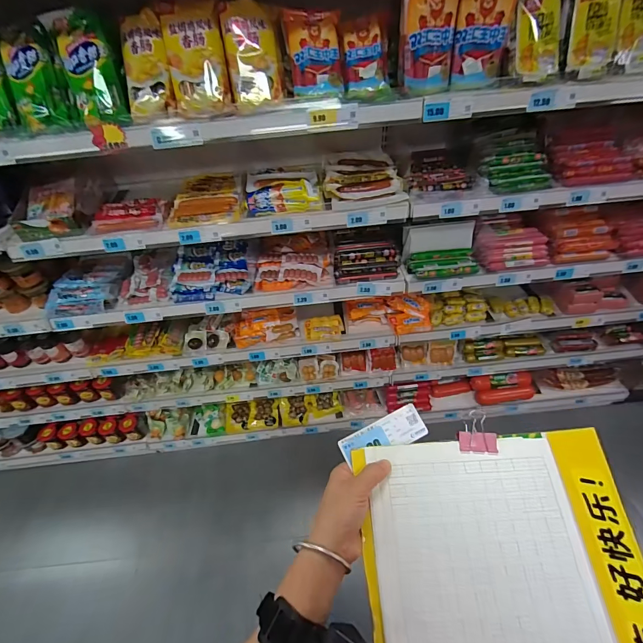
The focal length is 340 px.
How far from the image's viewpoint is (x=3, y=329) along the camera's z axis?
946mm

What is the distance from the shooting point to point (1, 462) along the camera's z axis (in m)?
1.381

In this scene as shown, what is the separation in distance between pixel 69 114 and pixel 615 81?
1121 millimetres

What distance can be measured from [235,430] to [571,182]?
1.404 meters

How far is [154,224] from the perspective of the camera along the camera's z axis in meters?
0.843

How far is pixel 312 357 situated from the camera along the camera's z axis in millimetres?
1321

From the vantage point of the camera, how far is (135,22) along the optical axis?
2.096ft

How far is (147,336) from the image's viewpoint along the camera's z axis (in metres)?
1.114

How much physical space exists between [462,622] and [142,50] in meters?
0.981

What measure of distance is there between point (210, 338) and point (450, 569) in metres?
0.957

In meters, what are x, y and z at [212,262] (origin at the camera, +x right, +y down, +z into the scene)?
(-0.325, -0.177, 1.010)

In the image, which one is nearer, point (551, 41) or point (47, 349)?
point (551, 41)

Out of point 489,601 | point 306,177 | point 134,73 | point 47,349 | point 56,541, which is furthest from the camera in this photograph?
point 56,541

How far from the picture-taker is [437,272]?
950mm

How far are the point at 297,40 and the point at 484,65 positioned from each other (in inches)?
14.94

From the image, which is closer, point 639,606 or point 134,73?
point 639,606

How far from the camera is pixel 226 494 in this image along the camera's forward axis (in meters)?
1.325

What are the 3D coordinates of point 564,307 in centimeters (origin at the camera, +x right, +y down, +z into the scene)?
(83.3, -4.7, 117.2)

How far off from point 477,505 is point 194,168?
1.099 m

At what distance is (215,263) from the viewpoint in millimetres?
1008

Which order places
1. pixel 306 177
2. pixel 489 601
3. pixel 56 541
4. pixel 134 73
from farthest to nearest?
pixel 56 541 → pixel 306 177 → pixel 134 73 → pixel 489 601

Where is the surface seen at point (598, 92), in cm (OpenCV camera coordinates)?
(57.8, -47.8, 71.1)

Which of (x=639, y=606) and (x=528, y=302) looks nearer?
(x=639, y=606)
